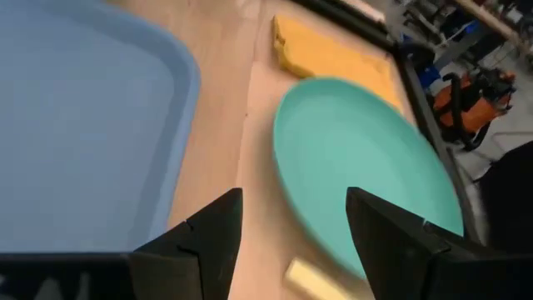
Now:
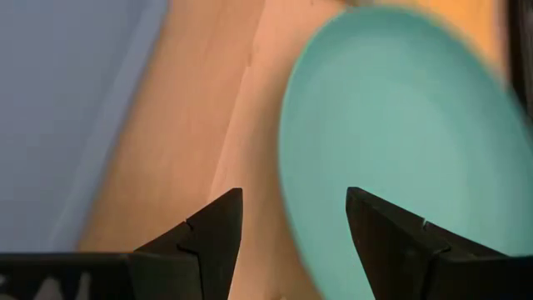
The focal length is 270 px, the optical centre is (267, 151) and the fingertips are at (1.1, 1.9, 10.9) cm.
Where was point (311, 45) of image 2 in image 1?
[284, 102]
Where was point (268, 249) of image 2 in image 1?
[276, 233]
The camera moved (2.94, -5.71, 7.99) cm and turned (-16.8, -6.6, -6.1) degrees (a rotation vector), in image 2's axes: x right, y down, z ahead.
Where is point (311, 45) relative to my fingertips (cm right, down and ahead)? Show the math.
In image 1: (284, 102)
Lens distortion: small
Without the rotation = (284, 102) rotated by (16.8, 6.6, 6.1) degrees = (330, 16)
Parallax in y = 16 - 45 = -29 px
Pixels from centre = 16 - 151 = -135 px
Depth = (focal length × move down - pixels from centre × move ahead) / parallax = (270 × (-5.71) - (-135) × 7.99) / (-29) = (-1541.7 - (-1078.65)) / (-29) = -463.05 / (-29) = 16.0 cm
Right of the camera = (x - centre x) × depth / focal length = (311 - 267) × 16.0 / 270 = 2.6 cm
Down from the camera = (y - centre y) × depth / focal length = (45 - 151) × 16.0 / 270 = -6.3 cm
From the fingertips = (right, down, depth) - fingertips = (2.6, -6.3, 16.0) - (1.1, 1.9, 10.9) = (1.5, -8.2, 5.1) cm
Between the fingers? no
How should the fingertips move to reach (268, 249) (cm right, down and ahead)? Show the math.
In image 1: (276, 233)
Lens distortion: small
Without the rotation = (276, 233) rotated by (16.8, 6.6, 6.1) degrees = (302, 154)
Parallax in y = 154 - 249 = -95 px
Pixels from centre = 154 - 151 = 3 px
Depth = (focal length × move down - pixels from centre × move ahead) / parallax = (270 × (-5.71) - 3 × 7.99) / (-95) = (-1541.7 - 23.97) / (-95) = -1565.67 / (-95) = 16.5 cm
Right of the camera = (x - centre x) × depth / focal length = (268 - 267) × 16.5 / 270 = 0.1 cm
Down from the camera = (y - centre y) × depth / focal length = (249 - 151) × 16.5 / 270 = 6.0 cm
From the fingertips = (right, down, depth) - fingertips = (0.1, 6.0, 16.5) - (1.1, 1.9, 10.9) = (-1.0, 4.1, 5.6) cm
Between the fingers? no
